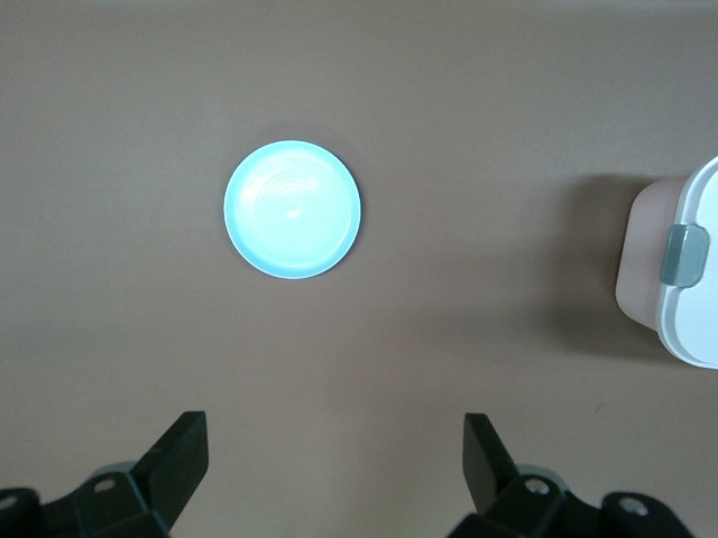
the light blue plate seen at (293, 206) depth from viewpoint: 0.600 metres.
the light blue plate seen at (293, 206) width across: 0.186 metres.
